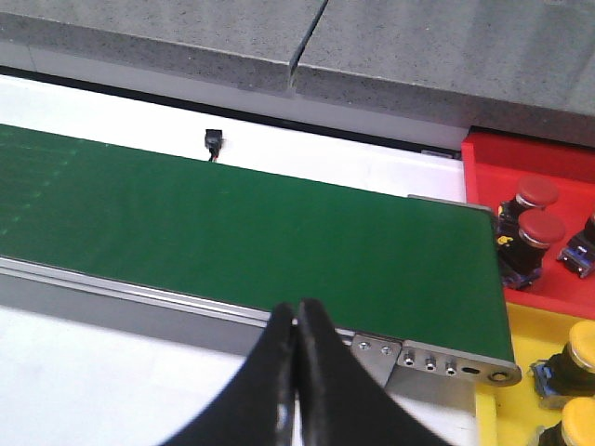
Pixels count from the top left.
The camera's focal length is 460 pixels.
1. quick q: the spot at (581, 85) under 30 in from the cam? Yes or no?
Yes.
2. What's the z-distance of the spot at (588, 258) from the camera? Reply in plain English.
The estimated depth of the spot at (588, 258) from the camera is 439 mm.
